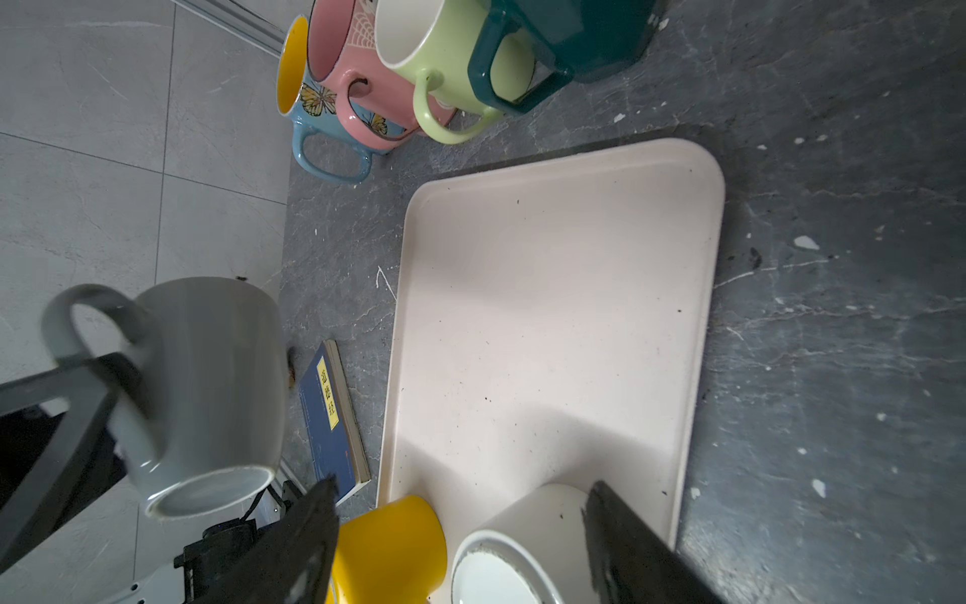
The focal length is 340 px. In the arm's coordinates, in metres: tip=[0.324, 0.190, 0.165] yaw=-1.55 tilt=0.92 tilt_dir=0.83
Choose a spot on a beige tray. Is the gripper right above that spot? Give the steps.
Beige tray: pixel (558, 267)
Spot straight below the gripper: (637, 417)
Offset right in the image ≈ -0.049 m
Offset up in the image ≈ 0.091 m
Image right, in the arm's axes = (cos(yaw), sin(yaw)) = (cos(-1.55), sin(-1.55)) = (0.021, -1.000)
Image up, in the arm's axes = (-sin(yaw), cos(yaw)) = (1.000, 0.021)
Move = offset right * image right + offset up * image up = -0.049 * (0.021, -1.000) + 0.091 * (1.000, 0.021) = (0.090, 0.051) m
Goal = tip + move = (0.324, 0.190) + (0.090, 0.051) = (0.414, 0.241) m
Length of the move = sqrt(0.090^2 + 0.051^2) = 0.103 m
Lined up (within 0.02 m)? 0.103 >= 0.02, so no
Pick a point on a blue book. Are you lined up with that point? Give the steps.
Blue book: pixel (323, 391)
Spot straight below the gripper: (637, 417)
Offset right in the image ≈ -0.404 m
Offset up in the image ≈ -0.023 m, ignoring height (the point only appears above the landing spot because of the viewpoint)
Image right, in the arm's axes = (cos(yaw), sin(yaw)) = (cos(-1.55), sin(-1.55)) = (0.021, -1.000)
Image up, in the arm's axes = (-sin(yaw), cos(yaw)) = (1.000, 0.021)
Move = offset right * image right + offset up * image up = -0.404 * (0.021, -1.000) + (-0.023) * (1.000, 0.021) = (-0.031, 0.404) m
Goal = tip + move = (0.324, 0.190) + (-0.031, 0.404) = (0.293, 0.594) m
Length of the move = sqrt((-0.031)^2 + 0.404^2) = 0.405 m
Lined up (within 0.02 m)? 0.405 >= 0.02, so no
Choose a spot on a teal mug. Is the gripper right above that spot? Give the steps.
Teal mug: pixel (591, 39)
Spot straight below the gripper: (637, 417)
Offset right in the image ≈ 0.002 m
Offset up in the image ≈ 0.194 m
Image right, in the arm's axes = (cos(yaw), sin(yaw)) = (cos(-1.55), sin(-1.55)) = (0.021, -1.000)
Image up, in the arm's axes = (-sin(yaw), cos(yaw)) = (1.000, 0.021)
Move = offset right * image right + offset up * image up = 0.002 * (0.021, -1.000) + 0.194 * (1.000, 0.021) = (0.194, 0.002) m
Goal = tip + move = (0.324, 0.190) + (0.194, 0.002) = (0.518, 0.192) m
Length of the move = sqrt(0.194^2 + 0.002^2) = 0.194 m
Lined up (within 0.02 m)? 0.194 >= 0.02, so no
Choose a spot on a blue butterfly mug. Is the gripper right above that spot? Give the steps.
Blue butterfly mug: pixel (307, 101)
Spot straight below the gripper: (637, 417)
Offset right in the image ≈ -0.243 m
Offset up in the image ≈ 0.248 m
Image right, in the arm's axes = (cos(yaw), sin(yaw)) = (cos(-1.55), sin(-1.55)) = (0.021, -1.000)
Image up, in the arm's axes = (-sin(yaw), cos(yaw)) = (1.000, 0.021)
Move = offset right * image right + offset up * image up = -0.243 * (0.021, -1.000) + 0.248 * (1.000, 0.021) = (0.243, 0.248) m
Goal = tip + move = (0.324, 0.190) + (0.243, 0.248) = (0.567, 0.438) m
Length of the move = sqrt(0.243^2 + 0.248^2) = 0.347 m
Lined up (within 0.02 m)? 0.347 >= 0.02, so no
